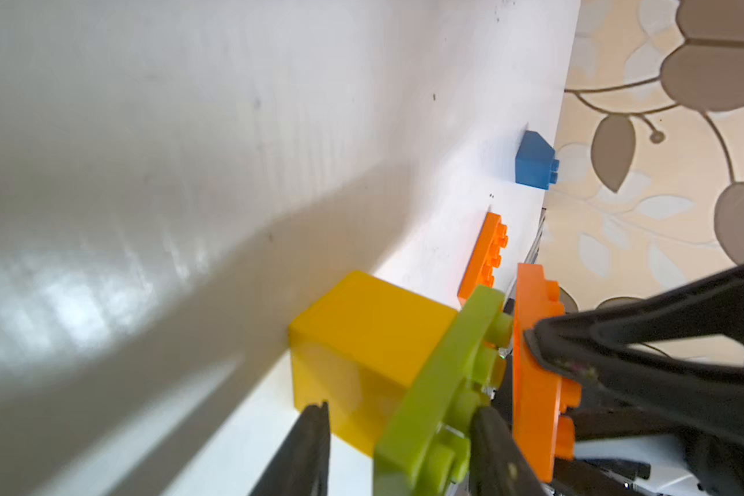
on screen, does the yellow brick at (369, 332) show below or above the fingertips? above
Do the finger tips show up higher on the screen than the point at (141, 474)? yes
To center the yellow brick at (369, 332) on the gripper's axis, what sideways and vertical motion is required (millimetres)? left: 9 millimeters, then up: 13 millimeters
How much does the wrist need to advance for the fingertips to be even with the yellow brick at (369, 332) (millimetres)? 17 millimeters
